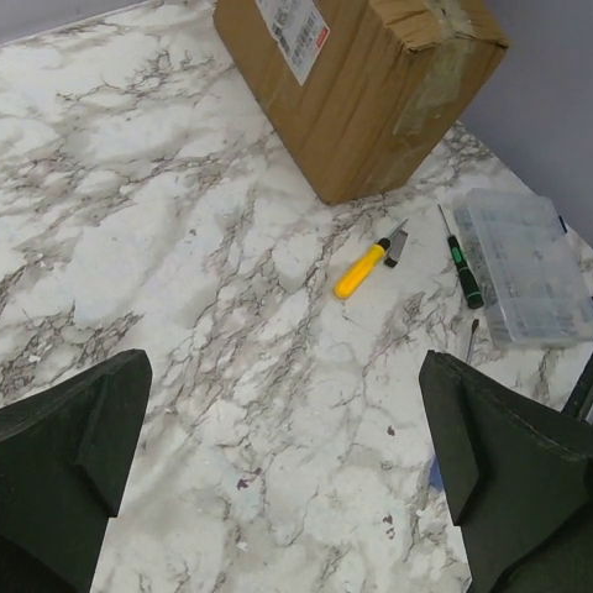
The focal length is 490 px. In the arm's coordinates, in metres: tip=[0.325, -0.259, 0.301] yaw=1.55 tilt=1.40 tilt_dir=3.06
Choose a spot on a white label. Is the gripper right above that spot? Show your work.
White label: at (298, 27)
Going straight down, the gripper lands at: (181, 491)
Error right in the picture ≈ 0.047 m
Error up in the picture ≈ 0.422 m
Picture right, in the arm's axes = (cos(yaw), sin(yaw)) = (cos(1.55), sin(1.55)) = (0.021, 1.000)
Picture up, in the arm's axes = (-sin(yaw), cos(yaw)) = (-1.000, 0.021)
Move = error right × picture right + error up × picture up = 0.047 × (0.021, 1.000) + 0.422 × (-1.000, 0.021) = (-0.421, 0.056) m
New position = tip + move = (0.325, -0.259) + (-0.421, 0.056) = (-0.096, -0.203) m
Length of the move = √((-0.421)² + 0.056²) = 0.425 m
Lined up (within 0.02 m)? 0.425 ≥ 0.02, so no
